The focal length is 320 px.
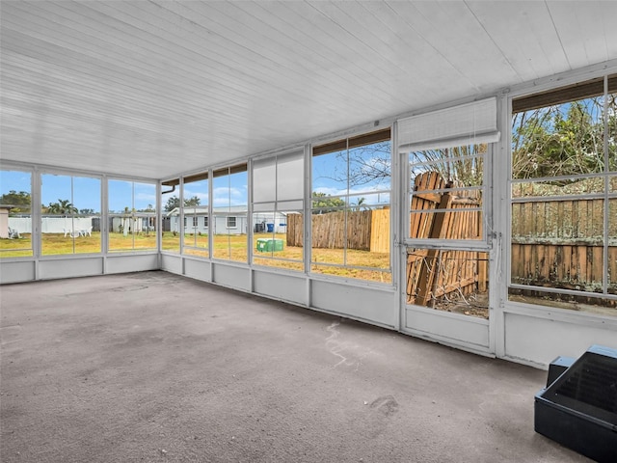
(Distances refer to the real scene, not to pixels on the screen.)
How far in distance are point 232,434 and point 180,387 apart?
2.71 ft

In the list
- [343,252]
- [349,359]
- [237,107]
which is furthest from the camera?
[343,252]

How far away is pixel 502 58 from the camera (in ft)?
8.53

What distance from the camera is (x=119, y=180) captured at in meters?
8.53

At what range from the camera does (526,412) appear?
2252 mm

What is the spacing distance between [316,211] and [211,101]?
2.24 metres

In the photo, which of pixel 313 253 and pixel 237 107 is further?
pixel 313 253

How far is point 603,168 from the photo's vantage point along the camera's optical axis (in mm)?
2770

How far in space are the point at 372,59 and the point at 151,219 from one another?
8.47 m

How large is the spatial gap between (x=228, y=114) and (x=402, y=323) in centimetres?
342

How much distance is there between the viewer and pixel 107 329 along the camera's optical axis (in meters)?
4.00

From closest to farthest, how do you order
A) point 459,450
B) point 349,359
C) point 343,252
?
point 459,450 → point 349,359 → point 343,252

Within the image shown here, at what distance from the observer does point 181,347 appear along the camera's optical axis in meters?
3.44

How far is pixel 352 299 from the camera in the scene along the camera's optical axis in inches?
178

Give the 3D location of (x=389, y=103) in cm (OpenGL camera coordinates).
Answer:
(94, 147, -363)

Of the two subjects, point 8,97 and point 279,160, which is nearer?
point 8,97

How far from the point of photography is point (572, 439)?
1.85 metres

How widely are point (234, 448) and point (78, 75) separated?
3.41 m

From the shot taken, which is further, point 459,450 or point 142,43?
point 142,43

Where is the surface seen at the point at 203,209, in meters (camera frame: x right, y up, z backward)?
(-2.57, 0.53, -7.75)

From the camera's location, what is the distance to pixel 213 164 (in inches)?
286

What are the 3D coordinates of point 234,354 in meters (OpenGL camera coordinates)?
(-0.76, -1.27, -3.26)

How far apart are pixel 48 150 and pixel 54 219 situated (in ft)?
7.41
